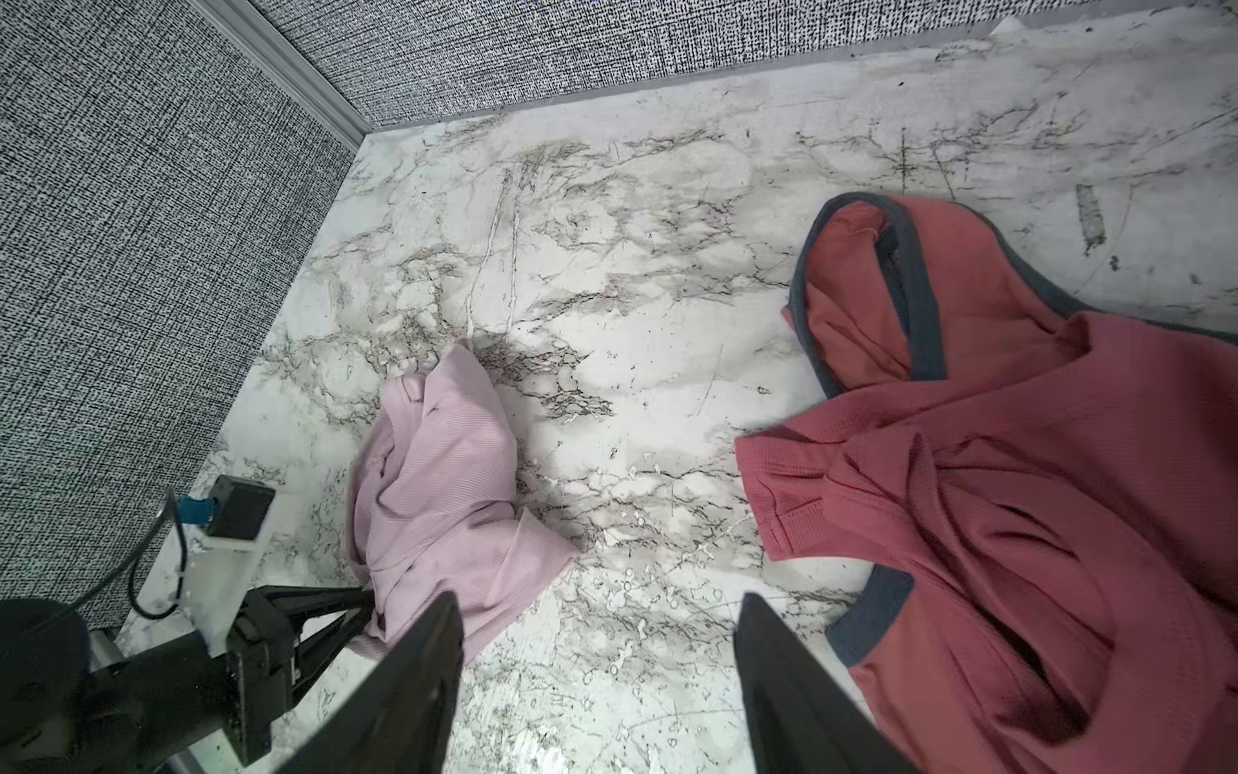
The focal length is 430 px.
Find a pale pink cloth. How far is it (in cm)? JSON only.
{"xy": [436, 536], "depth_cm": 30.8}
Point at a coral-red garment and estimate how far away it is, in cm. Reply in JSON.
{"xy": [1042, 485], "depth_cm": 17.9}
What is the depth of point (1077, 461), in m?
0.181
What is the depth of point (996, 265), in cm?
24.6
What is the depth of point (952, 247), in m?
0.261
